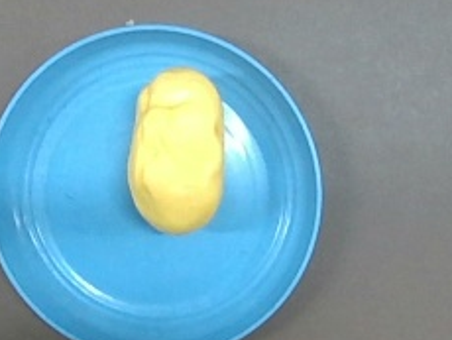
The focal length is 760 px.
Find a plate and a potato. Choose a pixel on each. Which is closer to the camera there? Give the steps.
Plate: at (65, 246), depth ≈ 46.3 cm
Potato: at (175, 152), depth ≈ 41.6 cm
Compare the depths: 41.6 < 46.3
Closer: potato
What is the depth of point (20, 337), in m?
0.479
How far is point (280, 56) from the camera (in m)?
0.457
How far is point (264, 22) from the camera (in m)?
0.455
